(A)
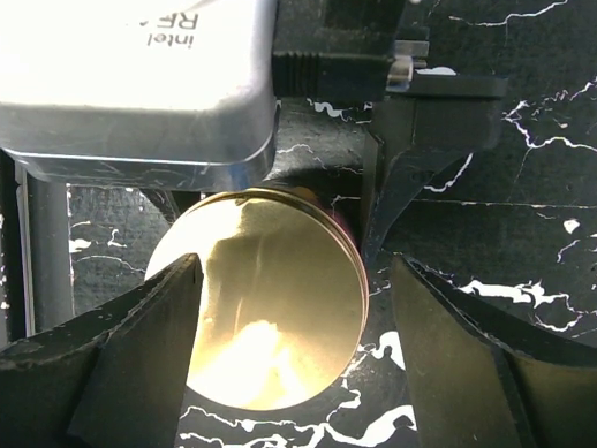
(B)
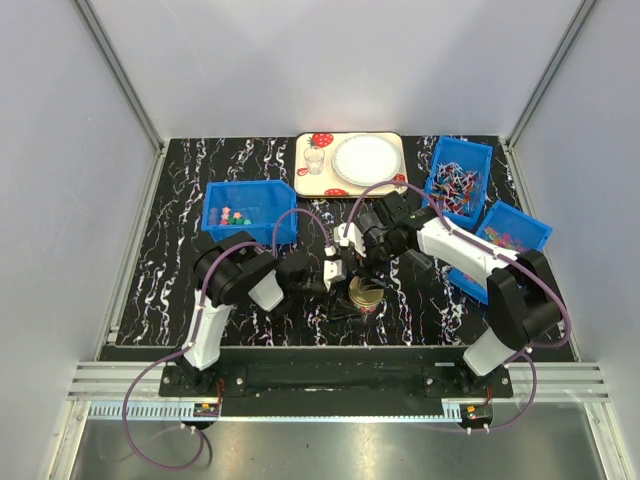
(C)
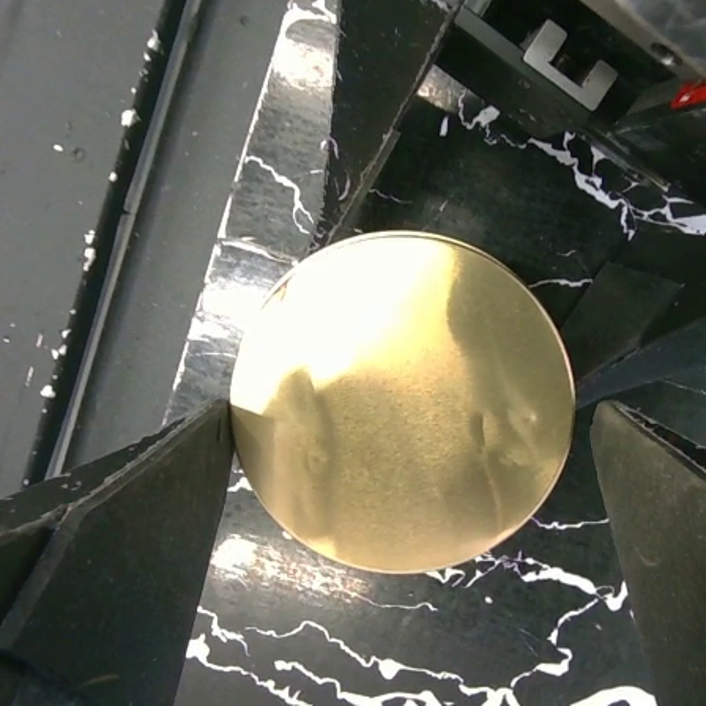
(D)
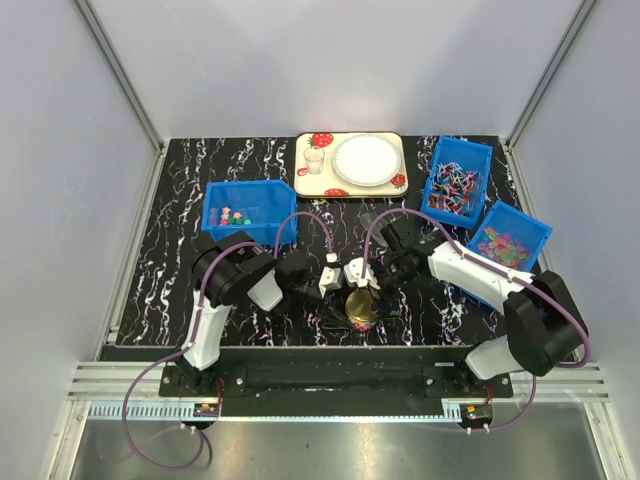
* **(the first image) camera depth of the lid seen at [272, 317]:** 6 inches
